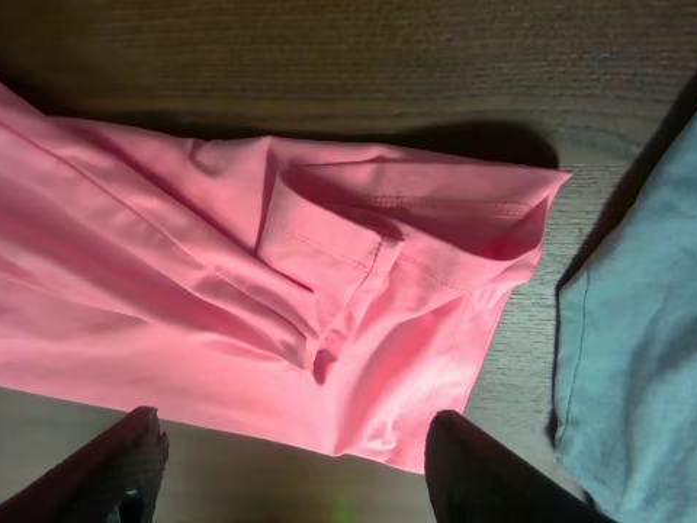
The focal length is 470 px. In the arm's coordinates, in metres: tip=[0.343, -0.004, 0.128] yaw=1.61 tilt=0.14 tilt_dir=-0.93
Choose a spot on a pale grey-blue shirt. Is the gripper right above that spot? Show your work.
Pale grey-blue shirt: at (677, 291)
Where the gripper would land: (325, 214)
Error right in the image ≈ 0.155 m
Error up in the image ≈ -0.034 m
Image right, in the arm's axes = (cos(yaw), sin(yaw)) = (cos(1.61), sin(1.61)) = (-0.039, 0.999)
Image up, in the arm's axes = (-sin(yaw), cos(yaw)) = (-0.999, -0.039)
Move = error right · image right + error up · image up = 0.155 · (-0.039, 0.999) + (-0.034) · (-0.999, -0.039) = (0.028, 0.156) m
New position = tip + move = (0.343, -0.004) + (0.028, 0.156) = (0.371, 0.152) m
Length of the move = √(0.028² + 0.156²) = 0.158 m
Lined up (within 0.02 m)? 0.158 ≥ 0.02, so no
